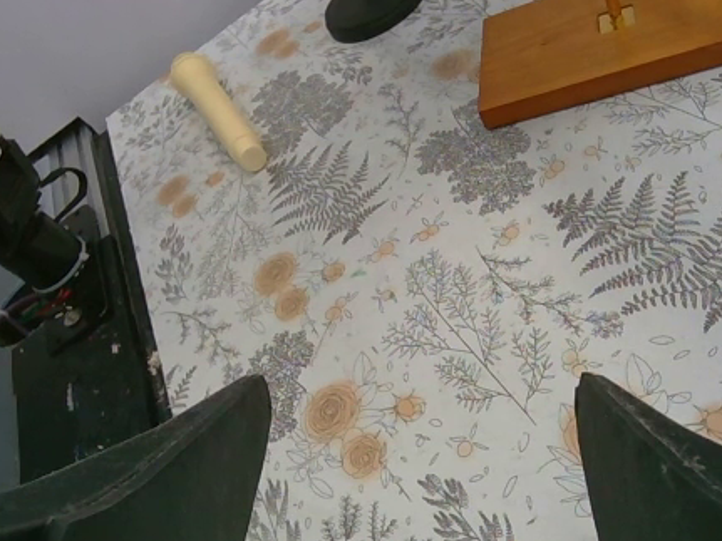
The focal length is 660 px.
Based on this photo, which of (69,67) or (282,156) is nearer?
(282,156)

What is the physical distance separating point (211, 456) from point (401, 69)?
1.788 ft

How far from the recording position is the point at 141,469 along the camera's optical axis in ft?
0.300

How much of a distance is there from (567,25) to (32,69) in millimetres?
659

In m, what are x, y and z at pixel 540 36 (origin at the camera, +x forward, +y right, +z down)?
(0.503, 0.138, -0.180)

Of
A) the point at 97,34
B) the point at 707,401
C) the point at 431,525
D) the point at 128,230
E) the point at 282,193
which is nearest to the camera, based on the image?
the point at 707,401

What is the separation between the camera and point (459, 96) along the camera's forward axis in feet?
1.781

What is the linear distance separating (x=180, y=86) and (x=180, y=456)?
0.698m

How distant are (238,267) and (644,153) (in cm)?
32.2

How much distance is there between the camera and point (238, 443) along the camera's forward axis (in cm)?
12.7

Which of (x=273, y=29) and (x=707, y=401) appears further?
(x=273, y=29)

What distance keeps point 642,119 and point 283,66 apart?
41.7 cm

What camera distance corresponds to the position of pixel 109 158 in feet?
2.631

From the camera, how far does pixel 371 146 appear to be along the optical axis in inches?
22.12

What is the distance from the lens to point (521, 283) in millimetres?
400

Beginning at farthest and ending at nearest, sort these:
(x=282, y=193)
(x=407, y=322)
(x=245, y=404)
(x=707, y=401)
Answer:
(x=282, y=193), (x=407, y=322), (x=707, y=401), (x=245, y=404)

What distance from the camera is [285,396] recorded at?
44.2 cm

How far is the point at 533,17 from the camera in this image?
0.522m

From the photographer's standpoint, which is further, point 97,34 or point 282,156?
point 97,34

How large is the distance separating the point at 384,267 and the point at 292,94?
11.32 inches

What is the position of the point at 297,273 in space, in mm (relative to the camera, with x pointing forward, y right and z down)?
(511, -47, 3)

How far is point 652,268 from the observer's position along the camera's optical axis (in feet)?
1.179

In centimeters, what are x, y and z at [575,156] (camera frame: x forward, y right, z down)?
(43.9, 14.6, -7.7)
